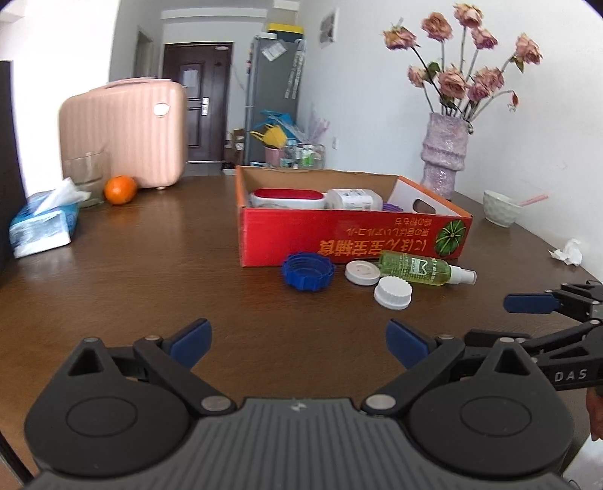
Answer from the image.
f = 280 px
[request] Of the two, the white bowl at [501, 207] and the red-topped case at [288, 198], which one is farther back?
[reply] white bowl
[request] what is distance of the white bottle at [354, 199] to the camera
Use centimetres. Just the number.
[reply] 45.3
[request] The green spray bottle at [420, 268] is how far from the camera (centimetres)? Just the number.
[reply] 30.0
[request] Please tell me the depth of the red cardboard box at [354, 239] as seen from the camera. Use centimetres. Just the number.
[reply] 32.4
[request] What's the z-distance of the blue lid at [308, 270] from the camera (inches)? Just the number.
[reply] 11.7
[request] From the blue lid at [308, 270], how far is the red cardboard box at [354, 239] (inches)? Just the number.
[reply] 2.7
